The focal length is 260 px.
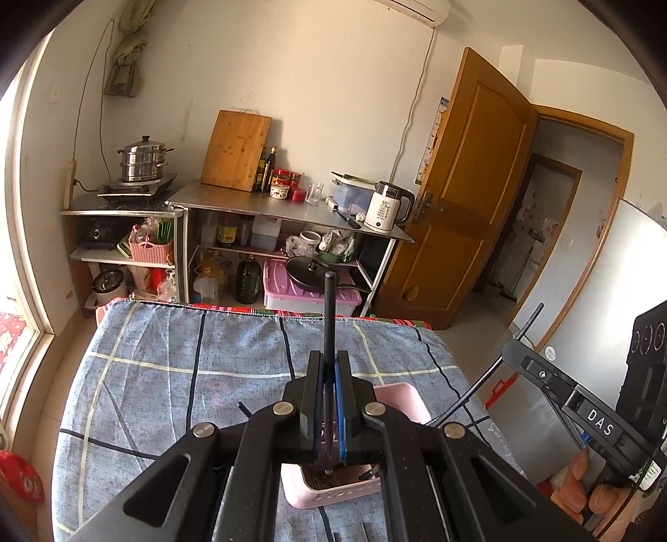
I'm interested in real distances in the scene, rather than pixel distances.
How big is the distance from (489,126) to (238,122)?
1.443 meters

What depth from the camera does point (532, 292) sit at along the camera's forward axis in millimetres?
2165

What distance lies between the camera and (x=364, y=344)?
0.536 meters

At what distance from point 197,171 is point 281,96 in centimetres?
64.5

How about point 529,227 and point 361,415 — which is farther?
point 529,227

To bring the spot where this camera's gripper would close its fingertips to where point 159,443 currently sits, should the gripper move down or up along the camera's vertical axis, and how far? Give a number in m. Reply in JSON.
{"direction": "down", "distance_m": 0.167}

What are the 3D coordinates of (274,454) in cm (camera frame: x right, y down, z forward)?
(-1.7, 4.8, 6.4)

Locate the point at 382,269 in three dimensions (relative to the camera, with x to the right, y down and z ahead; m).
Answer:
(0.281, -0.120, 1.369)

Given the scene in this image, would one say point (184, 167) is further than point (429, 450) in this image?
Yes

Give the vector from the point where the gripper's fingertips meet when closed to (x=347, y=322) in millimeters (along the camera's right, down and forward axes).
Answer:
(38, 34, 443)

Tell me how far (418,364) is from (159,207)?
112.5 cm

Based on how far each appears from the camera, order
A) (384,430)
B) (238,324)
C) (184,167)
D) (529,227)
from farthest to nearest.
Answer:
(529,227)
(184,167)
(238,324)
(384,430)

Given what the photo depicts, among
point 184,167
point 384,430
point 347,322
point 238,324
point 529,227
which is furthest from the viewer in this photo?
point 529,227

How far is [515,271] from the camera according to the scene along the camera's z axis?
313.1cm

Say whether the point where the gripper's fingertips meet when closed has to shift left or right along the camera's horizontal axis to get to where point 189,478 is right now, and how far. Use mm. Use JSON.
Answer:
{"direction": "left", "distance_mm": 36}

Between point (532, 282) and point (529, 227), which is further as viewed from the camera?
point (529, 227)

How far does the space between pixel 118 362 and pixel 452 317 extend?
213.3cm

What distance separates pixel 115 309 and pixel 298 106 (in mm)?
1360

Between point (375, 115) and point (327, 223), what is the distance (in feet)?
2.699

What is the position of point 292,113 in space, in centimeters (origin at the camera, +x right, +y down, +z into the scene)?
(-21.8, -101.1, 118.2)

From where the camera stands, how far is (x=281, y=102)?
1128 millimetres

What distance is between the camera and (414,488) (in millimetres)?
47

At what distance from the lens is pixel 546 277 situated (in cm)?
200.2

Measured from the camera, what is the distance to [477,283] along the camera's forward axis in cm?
293.8

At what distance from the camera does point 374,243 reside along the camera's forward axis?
61.16 inches

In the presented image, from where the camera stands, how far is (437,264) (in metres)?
1.578

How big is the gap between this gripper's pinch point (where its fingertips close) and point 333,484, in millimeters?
266
